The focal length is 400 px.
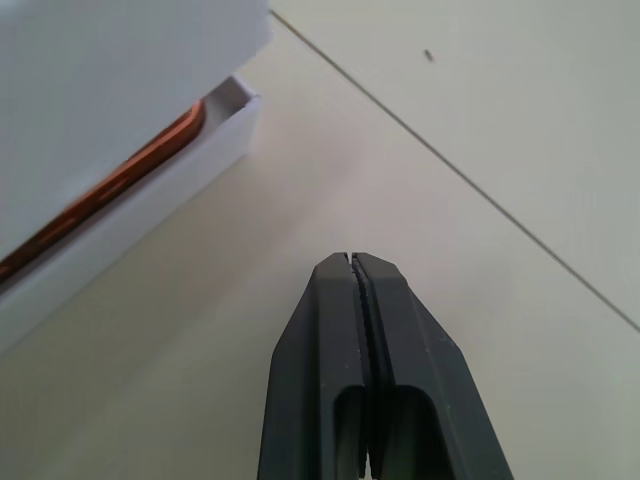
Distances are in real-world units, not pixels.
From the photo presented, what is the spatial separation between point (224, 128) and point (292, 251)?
4.0cm

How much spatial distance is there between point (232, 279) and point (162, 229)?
0.082ft

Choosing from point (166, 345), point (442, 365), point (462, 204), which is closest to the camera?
point (442, 365)

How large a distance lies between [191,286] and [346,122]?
7.7cm

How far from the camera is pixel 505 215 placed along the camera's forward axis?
14.4cm

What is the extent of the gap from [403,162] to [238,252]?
0.220 ft

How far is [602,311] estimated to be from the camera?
5.52 inches

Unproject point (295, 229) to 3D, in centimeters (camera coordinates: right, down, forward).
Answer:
(-0.6, -0.3, 12.0)

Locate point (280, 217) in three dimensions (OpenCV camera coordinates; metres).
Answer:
(-0.010, -0.007, 0.120)

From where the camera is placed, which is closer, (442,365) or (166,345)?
(442,365)

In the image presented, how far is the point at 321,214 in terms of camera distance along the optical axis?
0.405ft

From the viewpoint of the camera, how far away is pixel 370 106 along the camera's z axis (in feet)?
0.48

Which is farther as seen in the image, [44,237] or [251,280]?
[251,280]

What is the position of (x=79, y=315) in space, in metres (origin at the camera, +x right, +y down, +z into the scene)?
(-0.062, 0.020, 0.102)

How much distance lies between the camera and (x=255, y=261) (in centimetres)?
11.6

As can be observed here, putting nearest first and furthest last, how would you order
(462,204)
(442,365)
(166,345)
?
(442,365), (166,345), (462,204)

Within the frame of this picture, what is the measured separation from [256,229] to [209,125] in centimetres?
3.3

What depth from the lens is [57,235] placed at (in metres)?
0.09

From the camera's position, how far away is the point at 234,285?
0.11 meters

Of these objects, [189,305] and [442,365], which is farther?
[189,305]

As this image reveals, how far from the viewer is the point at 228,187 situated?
0.398ft

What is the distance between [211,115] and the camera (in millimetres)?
103
